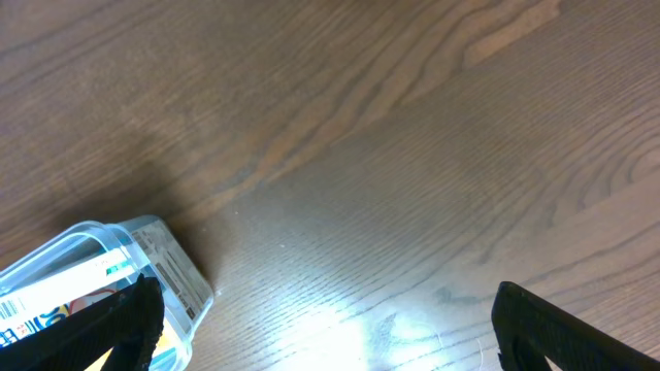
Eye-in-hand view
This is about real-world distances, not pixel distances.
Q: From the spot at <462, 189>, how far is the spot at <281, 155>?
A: 0.181 metres
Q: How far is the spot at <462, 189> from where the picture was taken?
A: 0.328 metres
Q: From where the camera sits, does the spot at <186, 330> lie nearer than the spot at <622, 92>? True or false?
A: true
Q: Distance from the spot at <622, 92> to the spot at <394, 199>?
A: 0.240 metres
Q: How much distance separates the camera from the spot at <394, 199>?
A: 0.329 metres
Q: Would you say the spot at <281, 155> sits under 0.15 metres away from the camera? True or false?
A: false
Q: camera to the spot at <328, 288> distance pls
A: 0.340 metres
